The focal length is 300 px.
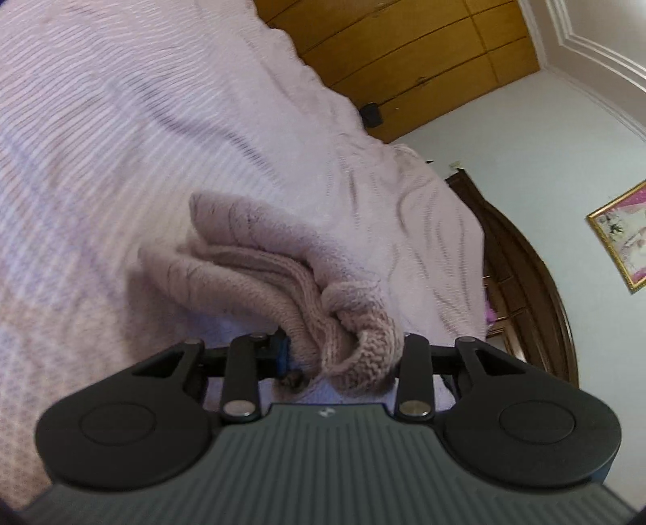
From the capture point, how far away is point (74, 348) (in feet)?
0.434

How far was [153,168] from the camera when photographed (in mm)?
247

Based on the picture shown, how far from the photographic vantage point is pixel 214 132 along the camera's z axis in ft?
1.209

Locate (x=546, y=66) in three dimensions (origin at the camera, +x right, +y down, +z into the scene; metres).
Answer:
(2.509, -2.209, 2.252)

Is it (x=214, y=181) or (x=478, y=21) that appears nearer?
(x=214, y=181)

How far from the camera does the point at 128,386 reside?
0.205 ft

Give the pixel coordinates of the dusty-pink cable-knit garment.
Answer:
(259, 263)

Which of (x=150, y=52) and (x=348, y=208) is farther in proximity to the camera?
(x=348, y=208)

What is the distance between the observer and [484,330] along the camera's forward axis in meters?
1.157

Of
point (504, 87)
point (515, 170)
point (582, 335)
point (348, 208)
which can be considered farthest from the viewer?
point (504, 87)

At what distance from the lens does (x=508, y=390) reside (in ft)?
0.204

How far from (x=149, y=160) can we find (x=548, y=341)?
1.653 meters

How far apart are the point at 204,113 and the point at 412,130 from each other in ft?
9.904

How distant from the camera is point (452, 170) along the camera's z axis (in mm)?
2314

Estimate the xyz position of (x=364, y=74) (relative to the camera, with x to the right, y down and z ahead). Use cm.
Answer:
(35.2, -172.3, 245.5)

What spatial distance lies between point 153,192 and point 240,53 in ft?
1.768

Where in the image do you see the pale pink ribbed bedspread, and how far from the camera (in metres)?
[101, 121], 0.196 metres

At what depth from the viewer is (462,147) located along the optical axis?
239.8 centimetres

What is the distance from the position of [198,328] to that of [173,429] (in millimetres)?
183
